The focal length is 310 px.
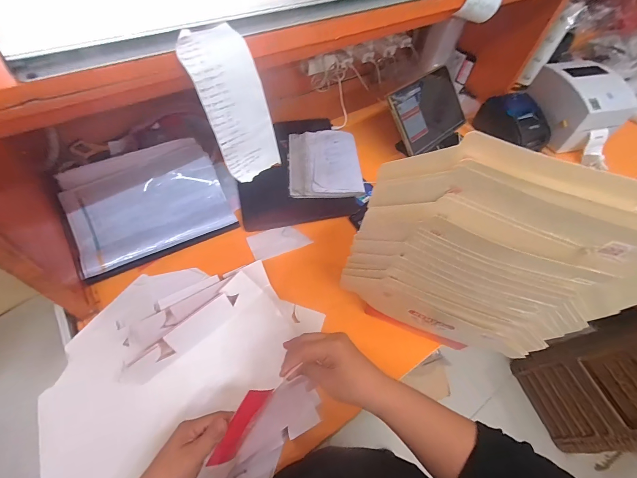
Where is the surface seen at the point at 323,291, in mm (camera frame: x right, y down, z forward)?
(12, 114, 674)

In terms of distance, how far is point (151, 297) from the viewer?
0.543 m

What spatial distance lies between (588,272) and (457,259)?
0.350 ft

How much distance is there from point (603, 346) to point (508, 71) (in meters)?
0.899

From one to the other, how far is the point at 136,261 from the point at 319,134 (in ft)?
1.674

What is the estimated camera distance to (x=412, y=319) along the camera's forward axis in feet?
1.518

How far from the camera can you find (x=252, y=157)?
16.08 inches

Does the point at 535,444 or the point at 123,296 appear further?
the point at 535,444

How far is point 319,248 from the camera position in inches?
25.69

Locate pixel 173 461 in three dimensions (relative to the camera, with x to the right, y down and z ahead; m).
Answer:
(-0.160, 0.247, 0.340)

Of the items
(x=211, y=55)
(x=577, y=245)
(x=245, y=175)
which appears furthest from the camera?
(x=245, y=175)

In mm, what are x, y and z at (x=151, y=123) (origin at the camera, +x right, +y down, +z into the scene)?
(-382, -265, 704)

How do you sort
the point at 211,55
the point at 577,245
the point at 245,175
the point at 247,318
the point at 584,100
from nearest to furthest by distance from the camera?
1. the point at 577,245
2. the point at 211,55
3. the point at 245,175
4. the point at 247,318
5. the point at 584,100

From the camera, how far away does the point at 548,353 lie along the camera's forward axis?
43.85 inches

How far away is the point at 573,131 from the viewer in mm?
832

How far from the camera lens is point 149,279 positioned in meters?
0.554

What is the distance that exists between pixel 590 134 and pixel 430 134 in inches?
16.20

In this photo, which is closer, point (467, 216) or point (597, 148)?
point (467, 216)

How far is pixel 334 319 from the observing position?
2.240 feet

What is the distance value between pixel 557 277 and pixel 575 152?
2.687ft

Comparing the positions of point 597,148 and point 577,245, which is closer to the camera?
point 577,245

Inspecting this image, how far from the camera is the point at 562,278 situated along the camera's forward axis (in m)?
0.286

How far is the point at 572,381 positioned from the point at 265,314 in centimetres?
115.6
